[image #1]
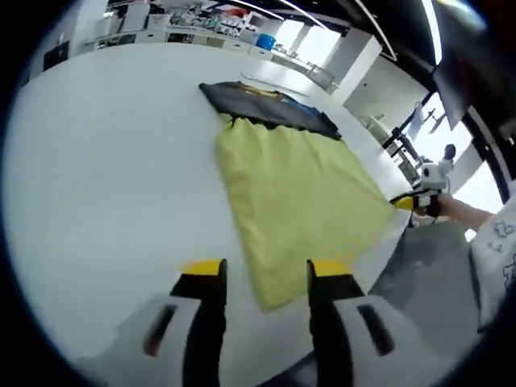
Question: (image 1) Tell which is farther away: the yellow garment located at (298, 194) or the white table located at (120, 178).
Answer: The yellow garment

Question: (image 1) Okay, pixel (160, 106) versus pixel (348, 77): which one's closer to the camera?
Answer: Pixel (160, 106)

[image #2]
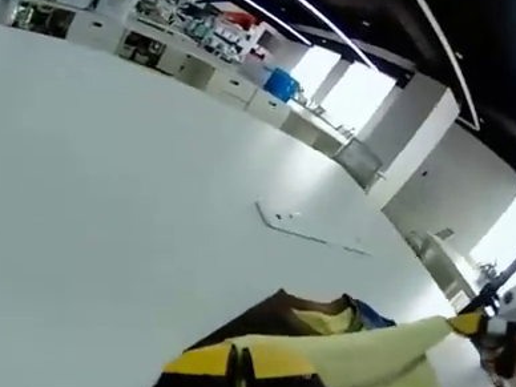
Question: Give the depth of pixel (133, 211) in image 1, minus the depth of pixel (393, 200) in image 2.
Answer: -194.2 inches

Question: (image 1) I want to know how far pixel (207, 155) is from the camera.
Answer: About 7.6 inches

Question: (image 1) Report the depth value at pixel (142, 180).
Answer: About 5.4 inches

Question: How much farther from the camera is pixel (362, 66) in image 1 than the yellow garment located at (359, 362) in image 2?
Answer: 115.2 inches

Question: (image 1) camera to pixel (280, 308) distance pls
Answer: About 4.8 inches

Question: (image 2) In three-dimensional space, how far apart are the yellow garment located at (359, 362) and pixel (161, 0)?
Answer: About 239.4 inches

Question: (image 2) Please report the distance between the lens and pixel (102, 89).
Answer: About 16.2 inches

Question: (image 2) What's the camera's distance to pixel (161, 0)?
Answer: About 171.3 inches

